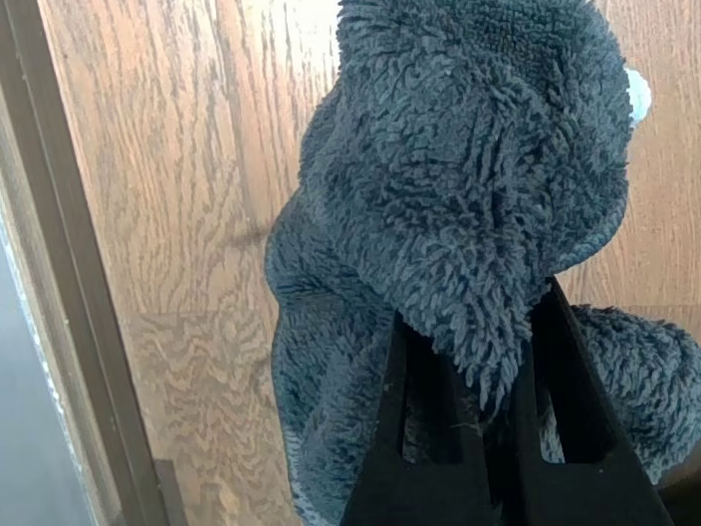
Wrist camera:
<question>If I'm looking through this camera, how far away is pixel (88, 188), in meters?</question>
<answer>0.525</answer>
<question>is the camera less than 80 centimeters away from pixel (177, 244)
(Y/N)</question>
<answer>Y</answer>
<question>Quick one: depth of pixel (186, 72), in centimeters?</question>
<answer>48.0</answer>
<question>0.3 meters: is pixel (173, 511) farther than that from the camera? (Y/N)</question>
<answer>Y</answer>
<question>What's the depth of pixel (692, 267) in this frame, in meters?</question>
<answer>0.486</answer>
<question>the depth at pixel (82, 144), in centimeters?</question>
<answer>51.1</answer>
